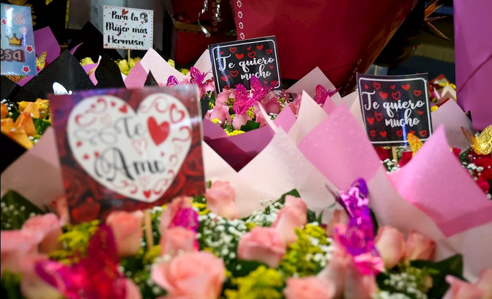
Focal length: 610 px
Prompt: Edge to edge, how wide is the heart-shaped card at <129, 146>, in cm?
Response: 9 cm

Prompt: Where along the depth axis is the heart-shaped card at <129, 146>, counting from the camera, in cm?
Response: 47 cm

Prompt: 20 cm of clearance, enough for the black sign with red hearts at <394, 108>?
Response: yes

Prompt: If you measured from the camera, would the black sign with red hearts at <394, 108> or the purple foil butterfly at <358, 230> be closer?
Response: the purple foil butterfly

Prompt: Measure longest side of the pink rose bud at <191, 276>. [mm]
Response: 50 mm

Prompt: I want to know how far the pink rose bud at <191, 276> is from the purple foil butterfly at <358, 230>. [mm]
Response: 136 mm

